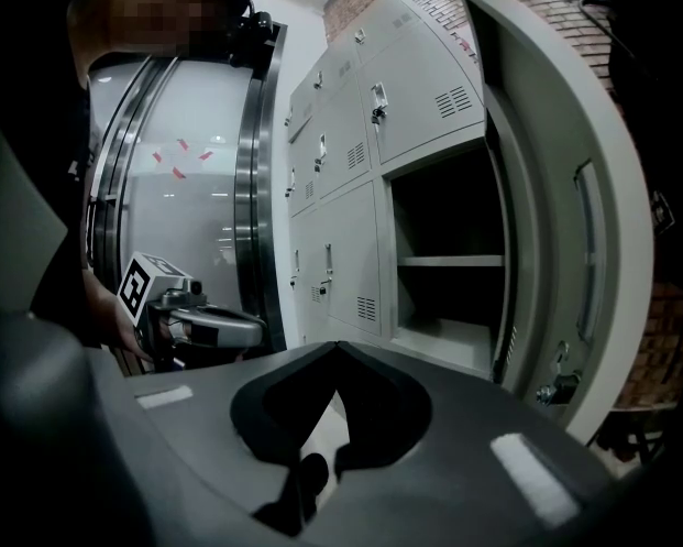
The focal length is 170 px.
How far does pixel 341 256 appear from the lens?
528 mm

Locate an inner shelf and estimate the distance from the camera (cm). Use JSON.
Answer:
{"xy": [451, 261], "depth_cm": 31.7}

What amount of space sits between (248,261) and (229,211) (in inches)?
12.53

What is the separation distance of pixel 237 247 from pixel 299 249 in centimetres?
42.5

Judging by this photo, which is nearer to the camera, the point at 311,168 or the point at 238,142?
the point at 311,168

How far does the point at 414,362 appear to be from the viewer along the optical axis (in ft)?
0.249

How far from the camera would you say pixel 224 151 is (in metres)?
0.767

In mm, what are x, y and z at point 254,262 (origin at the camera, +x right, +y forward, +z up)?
(-515, 918, 63)

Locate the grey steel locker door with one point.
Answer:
[583,243]

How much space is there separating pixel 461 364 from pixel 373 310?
9.65 inches

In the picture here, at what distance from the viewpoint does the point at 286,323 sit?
866 mm

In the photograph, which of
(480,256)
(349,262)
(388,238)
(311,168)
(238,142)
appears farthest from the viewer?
(238,142)

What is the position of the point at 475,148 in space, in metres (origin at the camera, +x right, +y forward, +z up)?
(0.250, 0.210, 0.231)

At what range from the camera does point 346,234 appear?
495 millimetres

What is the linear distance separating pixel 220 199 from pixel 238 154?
31.9 cm

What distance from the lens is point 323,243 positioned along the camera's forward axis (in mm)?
602

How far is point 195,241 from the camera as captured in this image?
0.759 metres

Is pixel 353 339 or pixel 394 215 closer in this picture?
pixel 394 215

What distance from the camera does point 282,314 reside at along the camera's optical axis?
855 millimetres
